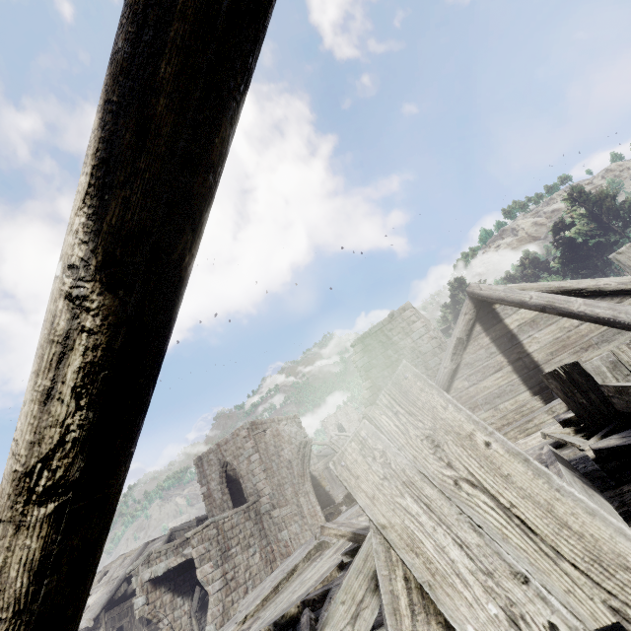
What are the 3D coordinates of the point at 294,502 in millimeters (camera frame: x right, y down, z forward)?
(-1265, 11150, 18828)

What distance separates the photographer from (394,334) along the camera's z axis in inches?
696

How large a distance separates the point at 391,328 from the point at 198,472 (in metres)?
17.2

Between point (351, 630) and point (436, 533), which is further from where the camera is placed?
point (351, 630)

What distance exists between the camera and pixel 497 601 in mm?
850

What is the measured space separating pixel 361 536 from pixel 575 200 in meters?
51.8

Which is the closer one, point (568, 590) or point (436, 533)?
point (568, 590)

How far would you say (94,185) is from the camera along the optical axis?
1064 mm

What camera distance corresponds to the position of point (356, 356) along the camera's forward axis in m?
18.5

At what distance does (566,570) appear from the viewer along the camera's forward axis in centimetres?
80

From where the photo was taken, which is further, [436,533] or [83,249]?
[83,249]

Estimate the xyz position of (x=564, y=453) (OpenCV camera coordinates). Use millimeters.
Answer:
(2110, 1166, 2674)

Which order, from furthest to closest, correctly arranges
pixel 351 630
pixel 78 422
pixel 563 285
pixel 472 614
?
pixel 563 285 > pixel 351 630 > pixel 78 422 > pixel 472 614

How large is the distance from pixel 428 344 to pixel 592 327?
9172mm

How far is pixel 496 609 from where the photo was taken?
33.3 inches

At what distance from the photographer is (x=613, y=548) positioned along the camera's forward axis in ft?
2.51

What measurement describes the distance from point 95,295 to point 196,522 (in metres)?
30.9

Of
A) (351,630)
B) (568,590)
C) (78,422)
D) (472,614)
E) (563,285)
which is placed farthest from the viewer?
(563,285)

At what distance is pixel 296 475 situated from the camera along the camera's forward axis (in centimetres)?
1886

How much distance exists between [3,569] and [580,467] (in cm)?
301

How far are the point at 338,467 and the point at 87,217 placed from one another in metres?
1.29

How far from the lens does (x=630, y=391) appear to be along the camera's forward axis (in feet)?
6.55

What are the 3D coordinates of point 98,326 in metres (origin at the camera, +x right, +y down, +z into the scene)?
(-0.78, 0.04, 1.13)
